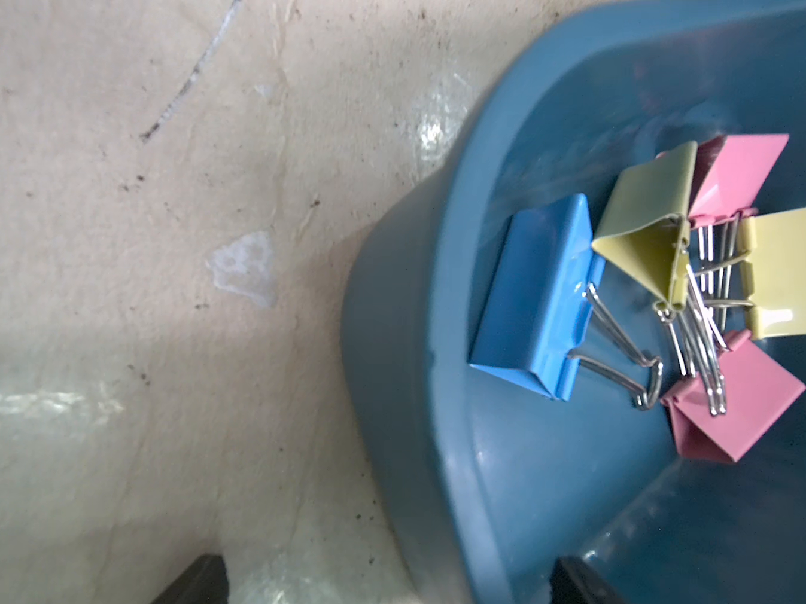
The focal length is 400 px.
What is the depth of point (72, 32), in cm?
8.1
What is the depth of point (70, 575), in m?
0.082
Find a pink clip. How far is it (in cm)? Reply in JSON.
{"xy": [736, 158], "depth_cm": 15.0}
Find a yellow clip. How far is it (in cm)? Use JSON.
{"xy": [644, 228], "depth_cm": 12.4}
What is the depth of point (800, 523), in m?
0.144
